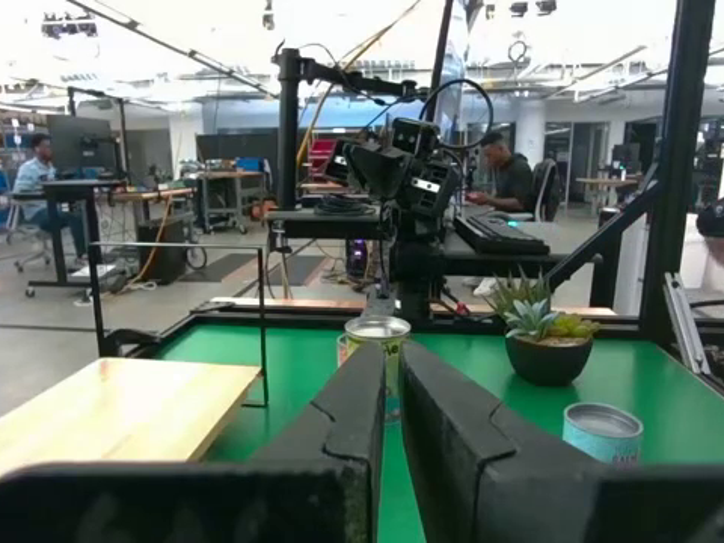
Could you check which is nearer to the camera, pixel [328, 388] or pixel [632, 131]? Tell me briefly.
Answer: Pixel [328, 388], by the look of it.
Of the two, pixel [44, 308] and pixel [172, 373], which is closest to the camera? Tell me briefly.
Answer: Pixel [172, 373].
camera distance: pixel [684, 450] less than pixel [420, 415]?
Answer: nope
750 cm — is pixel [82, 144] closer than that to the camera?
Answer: yep
